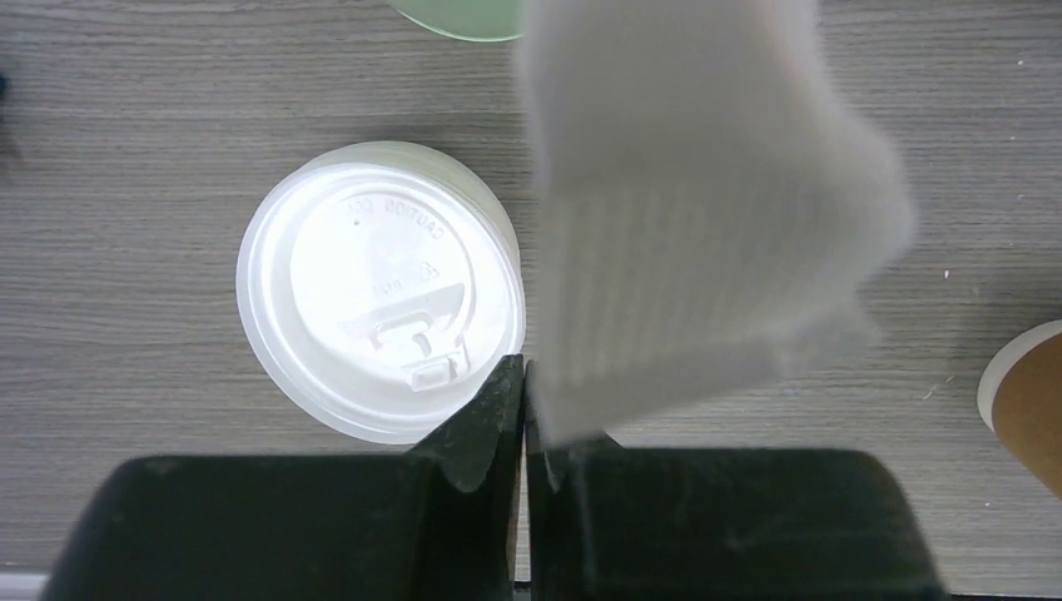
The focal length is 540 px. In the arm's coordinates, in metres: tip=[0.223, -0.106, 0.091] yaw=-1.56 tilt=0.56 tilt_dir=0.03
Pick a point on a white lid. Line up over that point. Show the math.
White lid: pixel (381, 291)
Spot straight below the gripper: (524, 326)
Offset right in the image ~ -0.047 m
Offset up in the image ~ 0.013 m
Image right, in the arm's axes = (cos(yaw), sin(yaw)) = (cos(-1.56), sin(-1.56)) = (0.011, -1.000)
Image up, in the arm's axes = (-sin(yaw), cos(yaw)) = (1.000, 0.011)
Move = offset right * image right + offset up * image up = -0.047 * (0.011, -1.000) + 0.013 * (1.000, 0.011) = (0.012, 0.047) m
New position = tip + move = (0.223, -0.106) + (0.012, 0.047) = (0.235, -0.059) m
Length of the move = sqrt(0.012**2 + 0.047**2) = 0.049 m
Lined up already (within 0.02 m)? 0.049 >= 0.02, so no
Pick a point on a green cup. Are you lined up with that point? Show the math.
Green cup: pixel (492, 24)
Spot straight below the gripper: (524, 326)
Offset right in the image ~ -0.012 m
Offset up in the image ~ 0.098 m
Image right, in the arm's axes = (cos(yaw), sin(yaw)) = (cos(-1.56), sin(-1.56)) = (0.011, -1.000)
Image up, in the arm's axes = (-sin(yaw), cos(yaw)) = (1.000, 0.011)
Move = offset right * image right + offset up * image up = -0.012 * (0.011, -1.000) + 0.098 * (1.000, 0.011) = (0.098, 0.013) m
New position = tip + move = (0.223, -0.106) + (0.098, 0.013) = (0.321, -0.093) m
Length of the move = sqrt(0.098**2 + 0.013**2) = 0.099 m
Lined up (within 0.02 m)? 0.099 >= 0.02, so no
